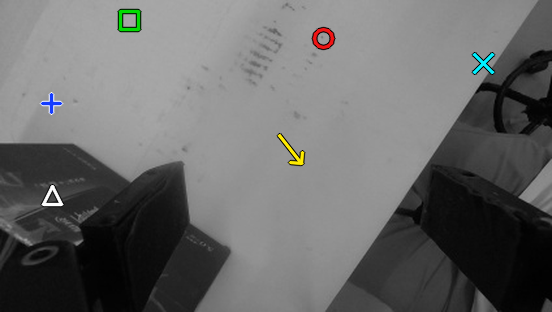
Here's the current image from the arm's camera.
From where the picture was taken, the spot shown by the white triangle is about 0.247 metres away.
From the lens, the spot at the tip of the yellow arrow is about 0.346 metres away.
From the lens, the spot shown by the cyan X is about 0.328 metres away.
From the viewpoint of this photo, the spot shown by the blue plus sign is 0.360 metres away.
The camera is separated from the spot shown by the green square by 0.349 metres.
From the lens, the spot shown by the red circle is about 0.337 metres away.
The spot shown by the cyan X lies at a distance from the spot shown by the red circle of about 0.189 metres.
